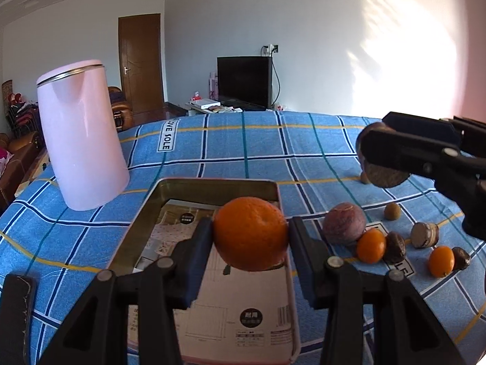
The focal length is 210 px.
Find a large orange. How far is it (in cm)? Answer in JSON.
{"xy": [251, 237], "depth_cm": 10.4}
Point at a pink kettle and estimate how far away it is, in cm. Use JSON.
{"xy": [87, 159], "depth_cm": 23.4}
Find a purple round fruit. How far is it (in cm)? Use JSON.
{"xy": [345, 220], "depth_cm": 19.4}
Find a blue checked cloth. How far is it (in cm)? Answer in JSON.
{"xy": [310, 158], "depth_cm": 39.2}
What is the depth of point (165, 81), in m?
3.844
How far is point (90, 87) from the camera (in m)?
0.210
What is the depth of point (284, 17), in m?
1.363
